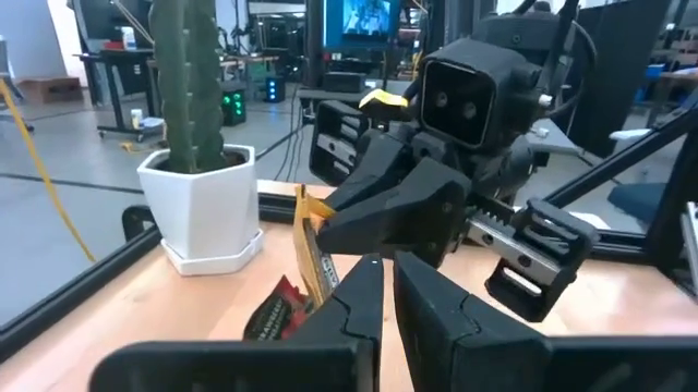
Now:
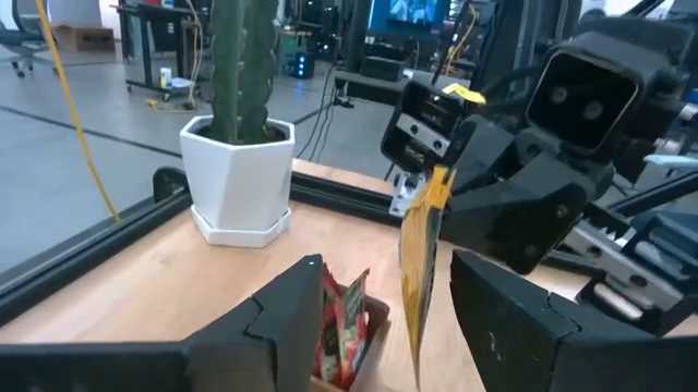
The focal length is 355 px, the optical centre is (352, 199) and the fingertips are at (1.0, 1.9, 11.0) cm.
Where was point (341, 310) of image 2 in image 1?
[301, 317]
